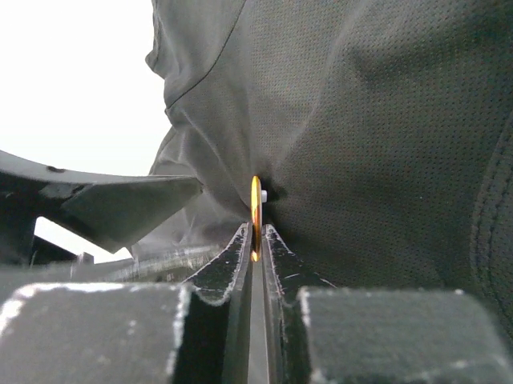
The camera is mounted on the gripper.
Q: Test item: indicate whether the garment located at (365, 108) is located left or right of the gripper. Answer in JSON.
A: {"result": "right"}
